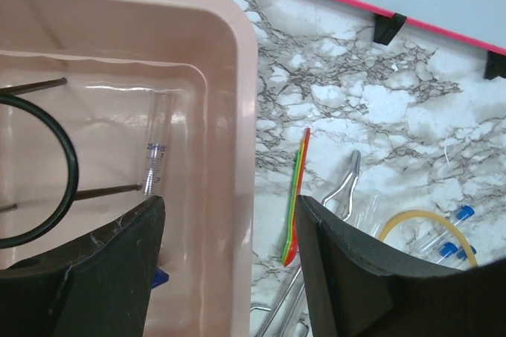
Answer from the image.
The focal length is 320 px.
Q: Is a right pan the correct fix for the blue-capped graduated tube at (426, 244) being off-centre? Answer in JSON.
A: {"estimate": "yes"}
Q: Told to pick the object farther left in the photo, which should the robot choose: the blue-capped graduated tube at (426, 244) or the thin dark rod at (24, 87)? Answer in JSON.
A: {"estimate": "the thin dark rod"}
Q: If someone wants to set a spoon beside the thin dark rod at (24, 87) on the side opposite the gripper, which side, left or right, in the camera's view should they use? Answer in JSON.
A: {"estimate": "left"}
